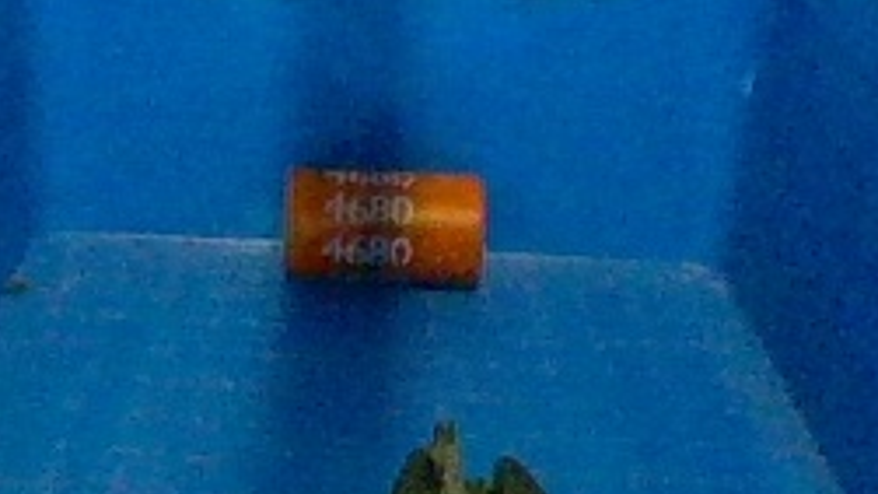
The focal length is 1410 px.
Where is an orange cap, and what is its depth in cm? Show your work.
Position in the image: (386, 229)
Opposite edges: (288, 224), (484, 231)
Apparent span = √((484 − 288)² + (231 − 224)²) = 196 px
Actual span ≈ 7.6 cm
Distance = focal length × actual span / apparent span = 1410 × 7.6 / 196 = 54.7 cm
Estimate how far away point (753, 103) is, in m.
0.556
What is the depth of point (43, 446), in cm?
46.6
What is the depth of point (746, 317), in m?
0.549
